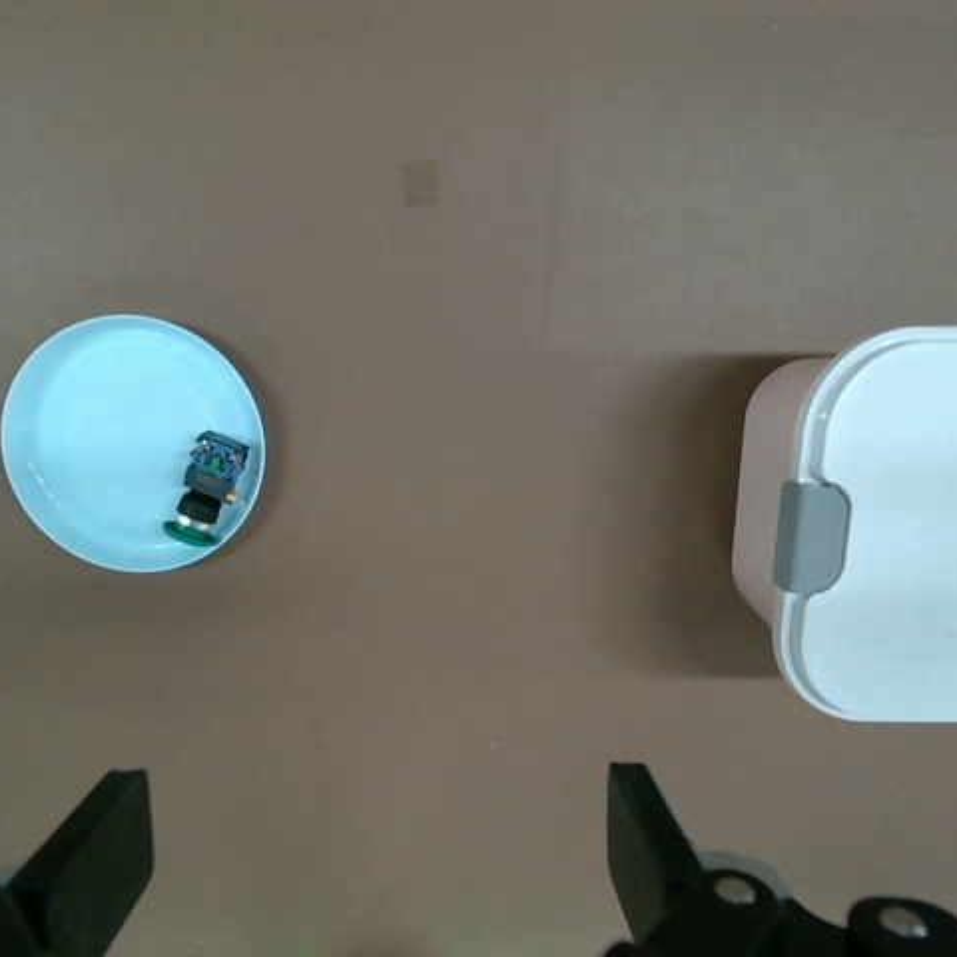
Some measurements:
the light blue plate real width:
0.186 m.
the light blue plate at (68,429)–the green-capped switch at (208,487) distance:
0.115 m.
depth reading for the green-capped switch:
0.541 m.
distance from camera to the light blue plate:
0.556 m.
